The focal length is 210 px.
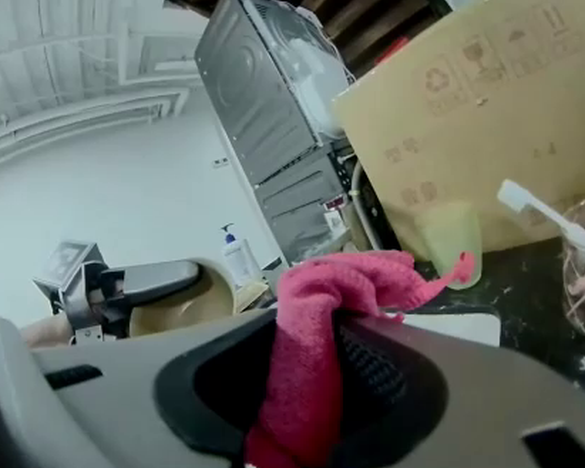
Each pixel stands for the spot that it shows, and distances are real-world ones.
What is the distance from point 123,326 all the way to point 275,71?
2.636 feet

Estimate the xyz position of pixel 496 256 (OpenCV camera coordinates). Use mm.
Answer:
(290, 44, 239)

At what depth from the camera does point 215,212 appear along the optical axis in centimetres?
233.2

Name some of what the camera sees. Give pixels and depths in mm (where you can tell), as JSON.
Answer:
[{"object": "cloth", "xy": [308, 397]}, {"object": "green cup", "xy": [450, 239], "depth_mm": 227}]

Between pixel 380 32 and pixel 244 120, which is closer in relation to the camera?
pixel 244 120

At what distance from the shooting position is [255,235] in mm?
2577

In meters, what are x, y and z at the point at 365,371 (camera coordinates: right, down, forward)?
(0.028, 0.056, 0.078)

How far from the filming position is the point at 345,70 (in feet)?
2.545

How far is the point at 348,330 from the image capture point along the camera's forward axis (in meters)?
0.089

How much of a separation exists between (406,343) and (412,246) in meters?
0.341

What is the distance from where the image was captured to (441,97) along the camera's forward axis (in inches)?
8.14

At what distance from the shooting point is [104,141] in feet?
5.537

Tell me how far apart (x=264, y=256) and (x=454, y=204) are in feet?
7.971

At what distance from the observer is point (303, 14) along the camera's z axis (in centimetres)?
74.7

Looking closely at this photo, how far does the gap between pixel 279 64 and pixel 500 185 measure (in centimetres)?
75.2

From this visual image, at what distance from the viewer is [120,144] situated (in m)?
1.784

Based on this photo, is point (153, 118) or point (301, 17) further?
point (153, 118)

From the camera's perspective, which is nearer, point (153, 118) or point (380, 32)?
point (380, 32)
